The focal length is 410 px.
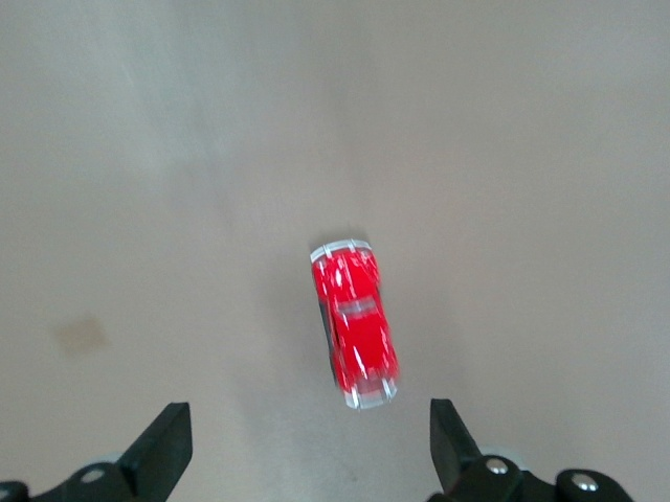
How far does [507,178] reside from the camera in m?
0.308

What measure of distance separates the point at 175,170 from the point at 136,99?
52 mm

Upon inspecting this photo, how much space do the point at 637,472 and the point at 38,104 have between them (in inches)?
20.77

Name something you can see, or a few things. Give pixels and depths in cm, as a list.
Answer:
- toy [356, 326]: 27.0 cm

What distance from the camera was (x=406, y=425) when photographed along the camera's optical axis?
0.998 feet

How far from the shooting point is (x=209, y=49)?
0.883ft

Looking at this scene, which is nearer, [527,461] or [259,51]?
[259,51]

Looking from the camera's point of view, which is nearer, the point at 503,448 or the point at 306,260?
the point at 306,260

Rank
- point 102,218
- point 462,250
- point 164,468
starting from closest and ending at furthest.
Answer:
point 164,468, point 102,218, point 462,250

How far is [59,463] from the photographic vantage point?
10.49 inches

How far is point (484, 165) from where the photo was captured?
0.304 m

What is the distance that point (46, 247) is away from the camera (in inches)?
10.20

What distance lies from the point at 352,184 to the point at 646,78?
256 mm

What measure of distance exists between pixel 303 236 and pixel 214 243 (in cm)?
6.1

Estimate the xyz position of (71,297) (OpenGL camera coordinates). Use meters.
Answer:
(-0.174, -0.027, -0.263)

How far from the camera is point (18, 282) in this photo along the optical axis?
0.845 feet

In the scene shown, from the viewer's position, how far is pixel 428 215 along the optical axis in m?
0.299

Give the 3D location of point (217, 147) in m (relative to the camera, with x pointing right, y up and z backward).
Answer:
(-0.082, 0.073, -0.273)
